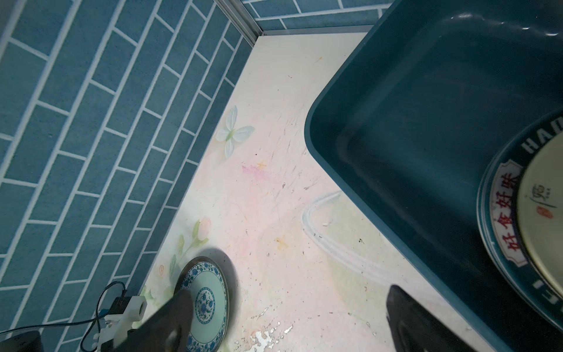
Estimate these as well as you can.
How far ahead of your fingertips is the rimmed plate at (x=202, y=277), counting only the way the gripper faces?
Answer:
About 0.193m
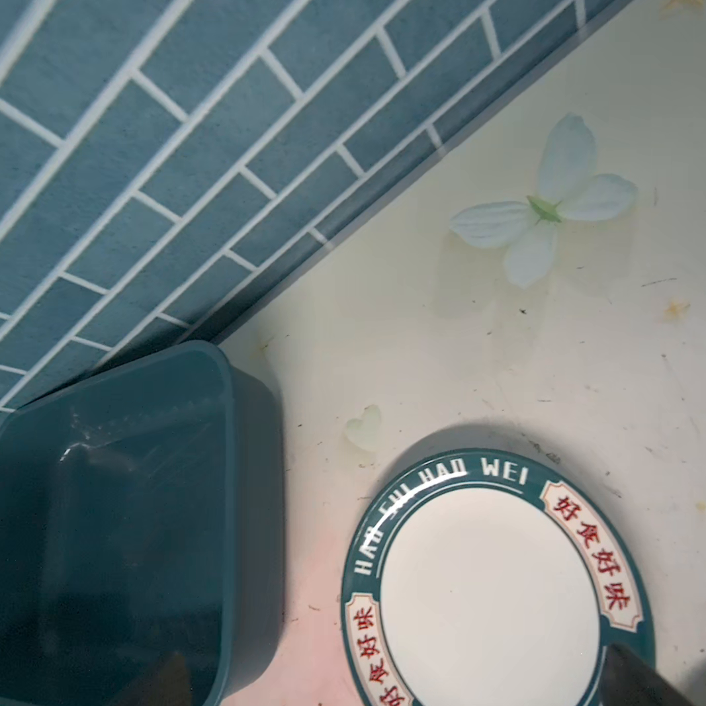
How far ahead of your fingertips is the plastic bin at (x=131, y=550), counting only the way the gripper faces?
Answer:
About 0.269m
